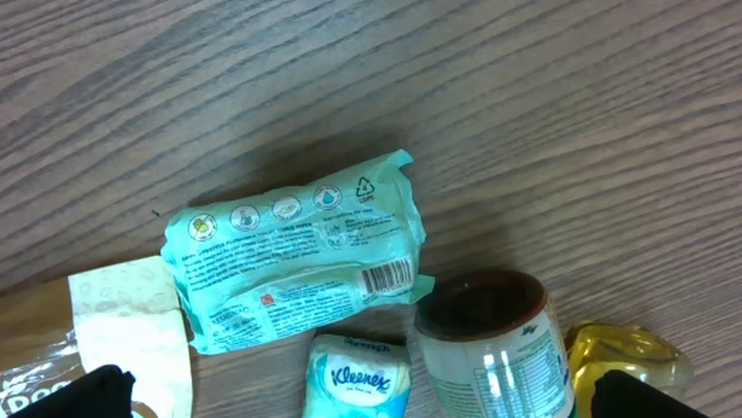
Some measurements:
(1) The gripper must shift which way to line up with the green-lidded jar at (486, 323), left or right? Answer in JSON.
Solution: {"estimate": "right"}
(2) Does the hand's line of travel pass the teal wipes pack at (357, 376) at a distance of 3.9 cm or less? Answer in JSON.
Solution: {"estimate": false}
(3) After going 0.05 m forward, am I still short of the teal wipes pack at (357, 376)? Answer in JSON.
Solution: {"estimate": true}
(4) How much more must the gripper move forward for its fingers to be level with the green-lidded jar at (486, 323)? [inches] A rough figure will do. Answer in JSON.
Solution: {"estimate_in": 4}
